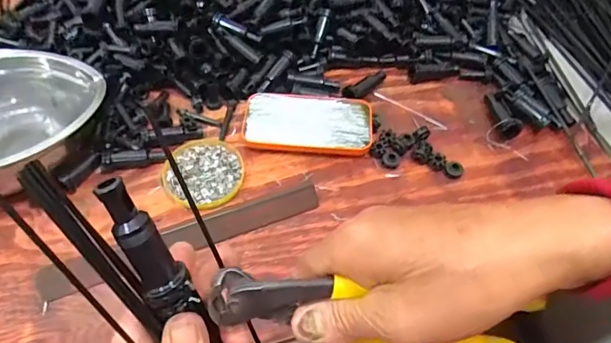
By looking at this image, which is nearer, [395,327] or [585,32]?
[395,327]

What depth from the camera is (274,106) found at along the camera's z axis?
0.545 m

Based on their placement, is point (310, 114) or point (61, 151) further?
point (310, 114)

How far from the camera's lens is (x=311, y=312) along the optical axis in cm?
23.3

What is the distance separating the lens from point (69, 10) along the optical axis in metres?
0.627

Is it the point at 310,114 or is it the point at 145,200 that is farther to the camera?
the point at 310,114

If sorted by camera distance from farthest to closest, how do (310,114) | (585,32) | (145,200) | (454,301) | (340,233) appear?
(585,32)
(310,114)
(145,200)
(340,233)
(454,301)

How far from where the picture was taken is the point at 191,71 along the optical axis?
0.577 meters

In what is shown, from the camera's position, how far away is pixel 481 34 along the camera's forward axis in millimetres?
638

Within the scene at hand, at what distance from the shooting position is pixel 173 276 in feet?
0.760

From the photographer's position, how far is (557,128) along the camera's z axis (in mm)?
552

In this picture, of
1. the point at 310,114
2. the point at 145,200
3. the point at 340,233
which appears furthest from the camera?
the point at 310,114

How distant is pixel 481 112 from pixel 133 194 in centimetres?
41.9

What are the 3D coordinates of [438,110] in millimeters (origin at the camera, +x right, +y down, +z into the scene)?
(165, -76, 574)

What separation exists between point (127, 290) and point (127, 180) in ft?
0.952

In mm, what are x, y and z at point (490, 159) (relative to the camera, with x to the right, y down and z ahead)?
(213, -14, 534)

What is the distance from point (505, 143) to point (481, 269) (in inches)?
15.92

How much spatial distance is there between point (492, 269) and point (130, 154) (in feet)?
1.355

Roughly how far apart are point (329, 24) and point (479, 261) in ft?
1.577

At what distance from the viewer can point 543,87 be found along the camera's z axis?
58.1 centimetres

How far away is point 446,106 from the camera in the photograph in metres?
0.578

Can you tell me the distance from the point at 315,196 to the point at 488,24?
0.371 metres

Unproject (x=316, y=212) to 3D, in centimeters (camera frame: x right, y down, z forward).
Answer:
(1.2, 4.3, 47.8)
